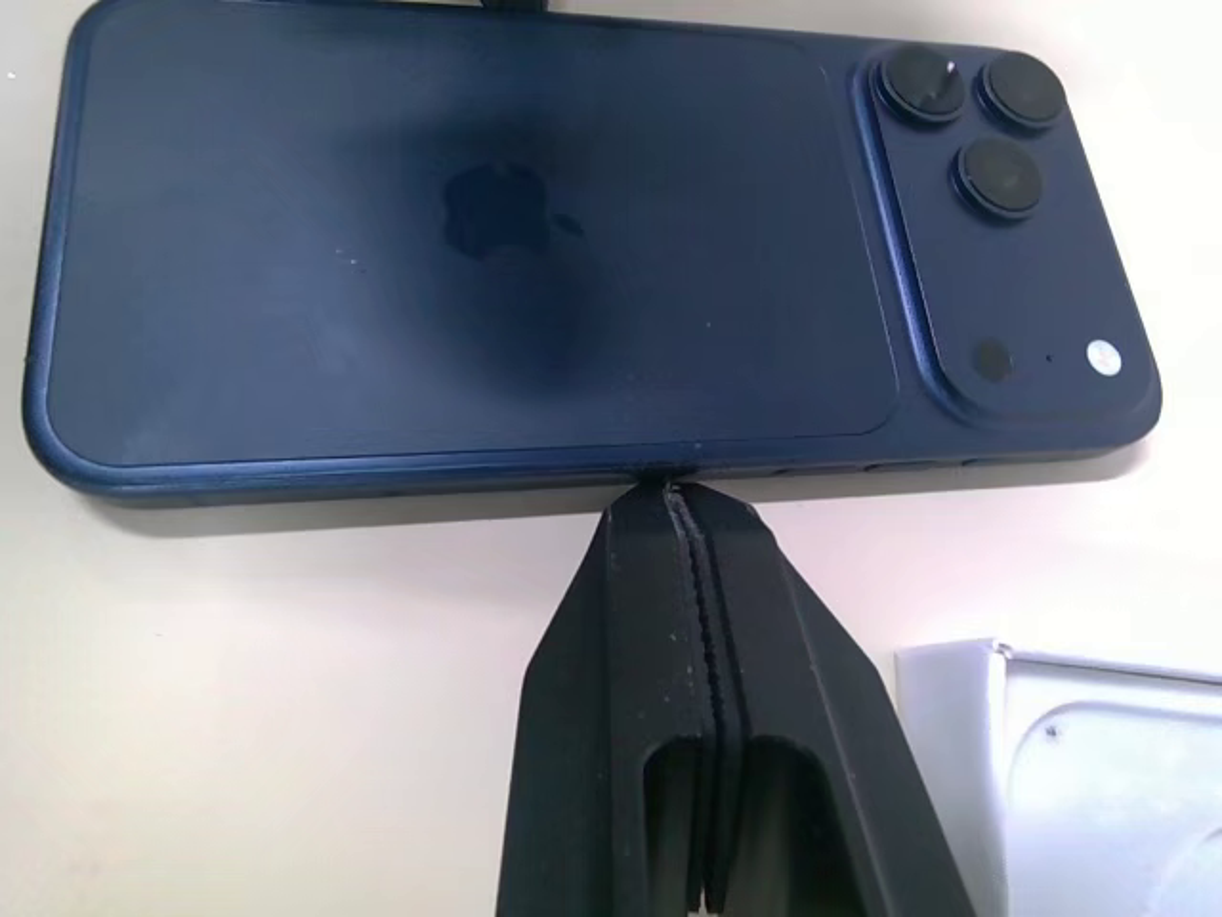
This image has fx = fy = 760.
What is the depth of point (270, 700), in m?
0.088
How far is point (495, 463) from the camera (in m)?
0.089
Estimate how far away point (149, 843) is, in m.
0.082
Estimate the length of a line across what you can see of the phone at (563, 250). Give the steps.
Actual span: about 15.0 cm
Opposite edges: (42, 250), (1116, 250)
Span in pixels = 1116 - 42 = 1074 px
